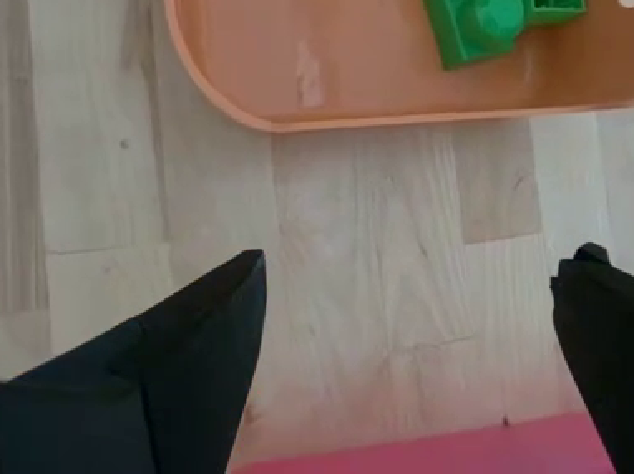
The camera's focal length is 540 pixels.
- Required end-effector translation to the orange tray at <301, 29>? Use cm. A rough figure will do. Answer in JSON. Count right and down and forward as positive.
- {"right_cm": -3, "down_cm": -3, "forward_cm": 16}
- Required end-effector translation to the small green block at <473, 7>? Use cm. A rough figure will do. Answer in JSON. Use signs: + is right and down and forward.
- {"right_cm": 4, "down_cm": -4, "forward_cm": 16}
